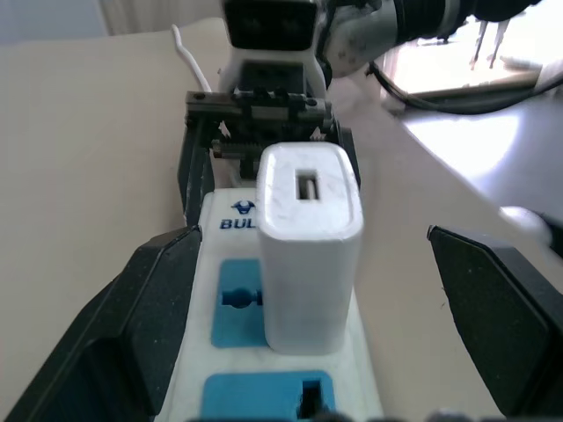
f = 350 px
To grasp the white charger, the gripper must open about twenty-four millimetres.
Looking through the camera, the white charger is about eighty-three millimetres away.
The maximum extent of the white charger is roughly sixty-six millimetres.
